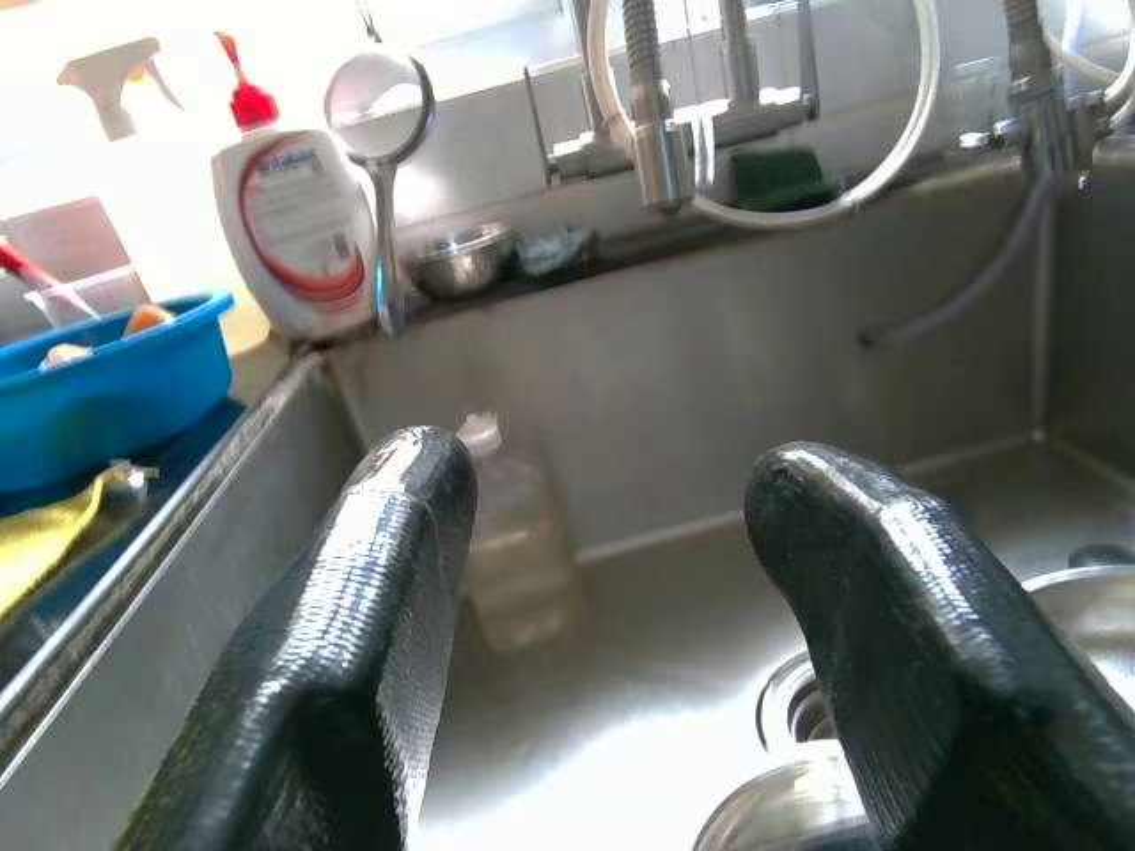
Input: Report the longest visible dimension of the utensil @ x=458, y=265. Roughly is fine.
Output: The overall length of the utensil @ x=458, y=265 works out to 7 centimeters.
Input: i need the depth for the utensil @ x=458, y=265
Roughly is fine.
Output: Relative to the camera, the utensil @ x=458, y=265 sits at a depth of 49 centimeters.
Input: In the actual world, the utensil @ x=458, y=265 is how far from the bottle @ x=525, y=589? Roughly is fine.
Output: The distance separating the utensil @ x=458, y=265 and the bottle @ x=525, y=589 is roughly 23 centimeters.
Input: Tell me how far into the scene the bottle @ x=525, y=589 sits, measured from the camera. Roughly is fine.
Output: The camera depth at the bottle @ x=525, y=589 is 51 centimeters.
